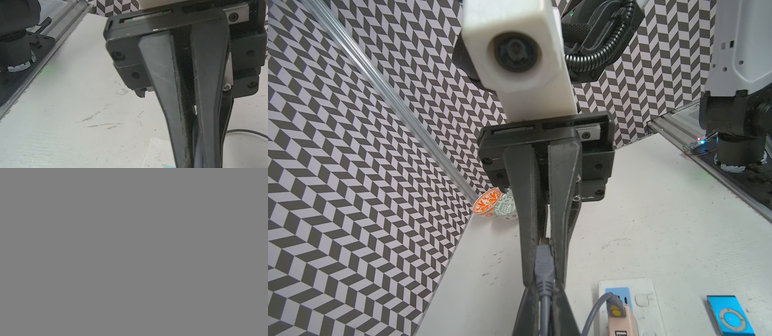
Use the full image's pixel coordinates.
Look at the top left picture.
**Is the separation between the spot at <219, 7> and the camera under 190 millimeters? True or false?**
true

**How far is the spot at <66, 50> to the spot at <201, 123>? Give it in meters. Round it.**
~0.50 meters

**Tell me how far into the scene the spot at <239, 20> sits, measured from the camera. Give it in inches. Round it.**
~5 inches

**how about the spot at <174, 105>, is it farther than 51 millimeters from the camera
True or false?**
true

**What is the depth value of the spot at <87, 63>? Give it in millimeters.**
~537 millimeters

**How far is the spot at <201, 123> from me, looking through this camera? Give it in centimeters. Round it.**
~9 centimeters

